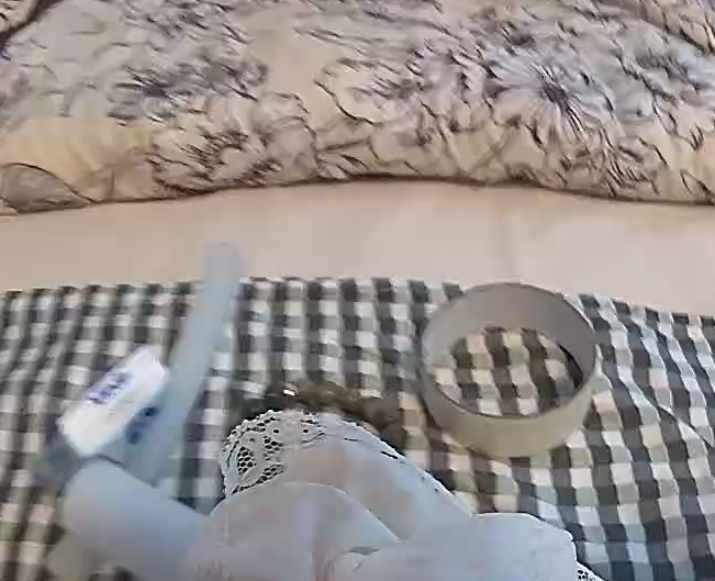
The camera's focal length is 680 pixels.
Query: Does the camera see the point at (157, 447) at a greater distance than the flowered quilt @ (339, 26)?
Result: nope
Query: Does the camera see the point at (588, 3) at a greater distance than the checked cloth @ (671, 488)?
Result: yep
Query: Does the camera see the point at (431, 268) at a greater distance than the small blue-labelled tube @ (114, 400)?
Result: yep
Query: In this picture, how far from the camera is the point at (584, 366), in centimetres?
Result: 31.1 centimetres
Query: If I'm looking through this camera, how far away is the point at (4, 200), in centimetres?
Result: 46.3 centimetres
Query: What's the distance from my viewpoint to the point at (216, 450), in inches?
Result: 11.7 inches
